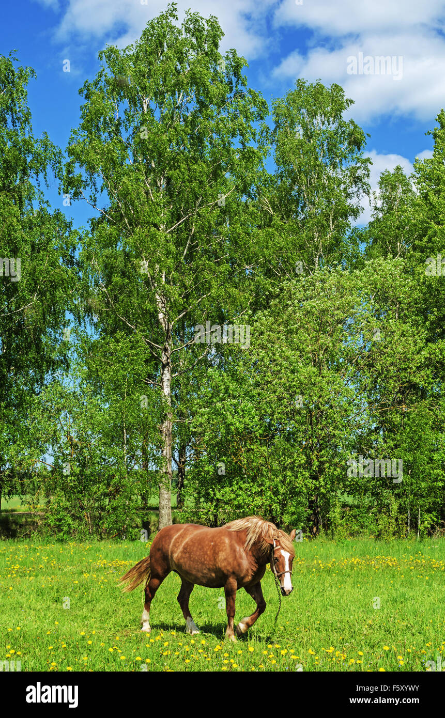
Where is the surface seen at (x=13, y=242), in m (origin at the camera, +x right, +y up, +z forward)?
(-8.92, 5.00, 24.31)

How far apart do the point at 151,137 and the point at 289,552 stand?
937 inches

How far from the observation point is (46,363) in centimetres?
2762

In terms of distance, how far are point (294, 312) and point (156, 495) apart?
976 centimetres

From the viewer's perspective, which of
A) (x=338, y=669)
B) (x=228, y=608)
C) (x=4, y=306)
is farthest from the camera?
(x=4, y=306)

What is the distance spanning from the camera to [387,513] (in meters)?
23.1

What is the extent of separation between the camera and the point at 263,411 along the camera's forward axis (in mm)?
22219

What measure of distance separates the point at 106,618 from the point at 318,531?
48.3 feet

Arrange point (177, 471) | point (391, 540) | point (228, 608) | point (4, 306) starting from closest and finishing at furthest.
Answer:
point (228, 608) < point (391, 540) < point (4, 306) < point (177, 471)

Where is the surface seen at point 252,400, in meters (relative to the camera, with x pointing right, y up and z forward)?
(1.24, -1.70, 23.20)

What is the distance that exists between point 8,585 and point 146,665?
6.85 meters

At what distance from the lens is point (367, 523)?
22672 mm

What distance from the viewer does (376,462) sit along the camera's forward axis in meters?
22.8

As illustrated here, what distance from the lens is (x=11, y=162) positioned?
25.9 meters

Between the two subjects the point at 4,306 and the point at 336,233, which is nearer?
the point at 4,306

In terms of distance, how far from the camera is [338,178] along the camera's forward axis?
35.9 metres

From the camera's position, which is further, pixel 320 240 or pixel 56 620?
pixel 320 240

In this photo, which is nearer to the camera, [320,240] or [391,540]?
[391,540]

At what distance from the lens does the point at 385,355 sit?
2345cm

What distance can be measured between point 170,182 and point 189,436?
12738mm

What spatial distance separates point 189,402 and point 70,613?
16.7 m

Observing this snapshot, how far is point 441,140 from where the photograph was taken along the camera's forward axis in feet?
103

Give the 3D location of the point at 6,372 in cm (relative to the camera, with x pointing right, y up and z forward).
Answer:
(-1007, -62, 2658)
